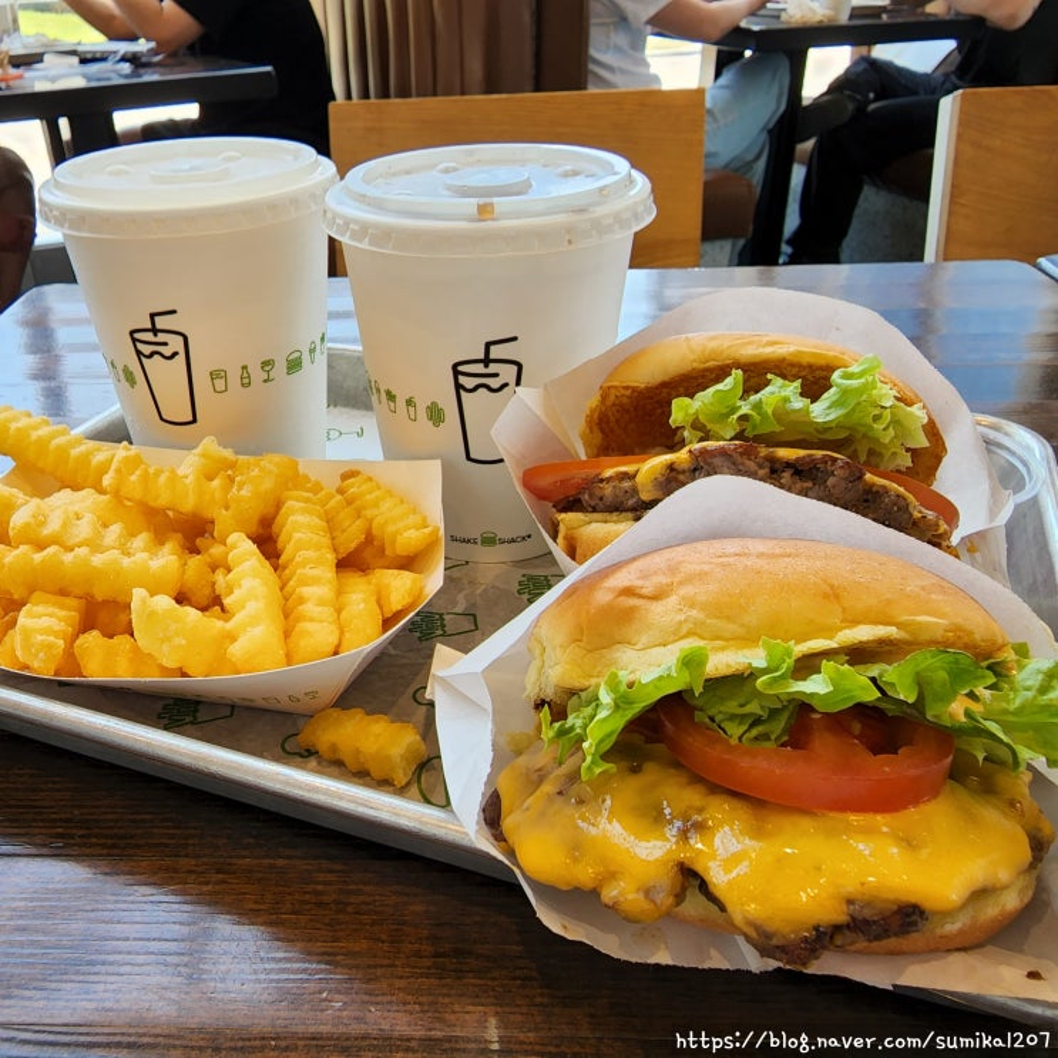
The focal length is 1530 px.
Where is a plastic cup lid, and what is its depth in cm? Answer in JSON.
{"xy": [489, 200], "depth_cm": 42.4}
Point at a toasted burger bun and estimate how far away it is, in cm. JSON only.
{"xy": [748, 611], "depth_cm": 32.0}
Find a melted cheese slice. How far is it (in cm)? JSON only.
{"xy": [753, 843], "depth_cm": 30.7}
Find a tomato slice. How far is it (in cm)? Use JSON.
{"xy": [819, 759], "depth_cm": 31.1}
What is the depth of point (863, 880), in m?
0.299
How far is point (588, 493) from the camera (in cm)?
42.0
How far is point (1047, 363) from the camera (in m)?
0.584
